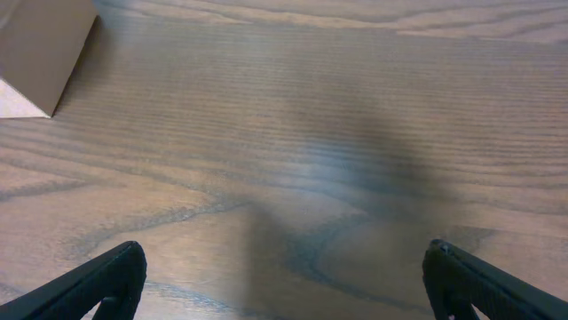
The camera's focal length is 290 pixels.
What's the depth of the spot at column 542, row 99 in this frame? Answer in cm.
22.9 cm

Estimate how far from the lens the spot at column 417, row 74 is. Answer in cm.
24.4 cm

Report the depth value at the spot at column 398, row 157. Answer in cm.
20.7 cm

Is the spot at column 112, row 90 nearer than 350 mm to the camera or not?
yes

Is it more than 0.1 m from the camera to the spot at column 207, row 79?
yes

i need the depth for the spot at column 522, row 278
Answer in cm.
16.8 cm

